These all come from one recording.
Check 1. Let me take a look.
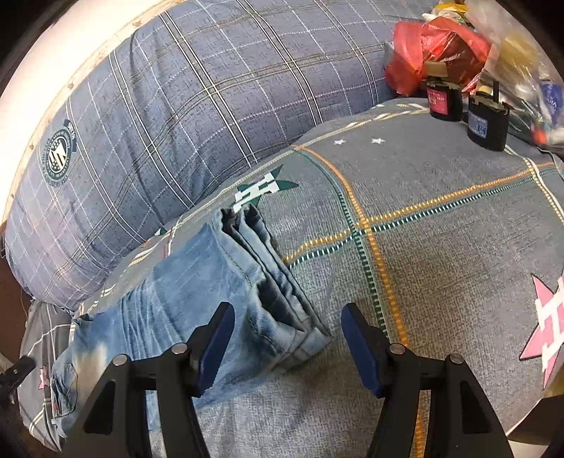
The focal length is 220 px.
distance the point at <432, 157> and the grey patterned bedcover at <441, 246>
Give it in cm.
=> 12.7
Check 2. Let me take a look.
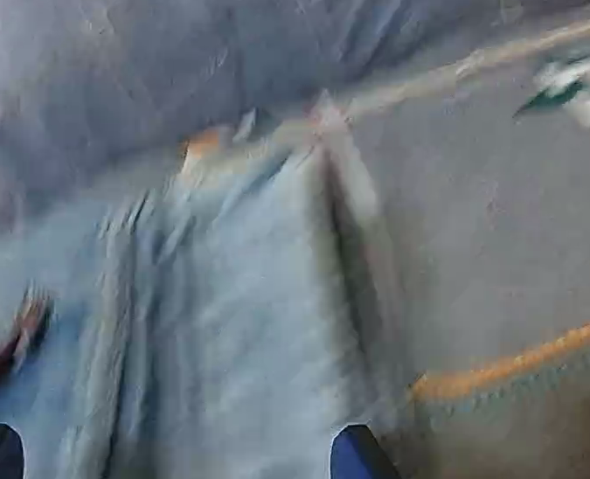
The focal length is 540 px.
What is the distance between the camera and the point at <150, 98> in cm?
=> 38.6
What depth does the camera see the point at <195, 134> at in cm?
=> 41.9
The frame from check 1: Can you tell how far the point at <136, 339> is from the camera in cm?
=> 18.1
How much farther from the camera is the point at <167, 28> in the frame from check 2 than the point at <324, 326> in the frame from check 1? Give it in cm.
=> 21.9
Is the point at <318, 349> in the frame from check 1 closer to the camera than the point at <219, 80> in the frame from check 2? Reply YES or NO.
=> YES.
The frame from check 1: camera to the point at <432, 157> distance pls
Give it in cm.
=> 19.2
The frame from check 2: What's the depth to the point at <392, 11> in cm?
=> 35.8
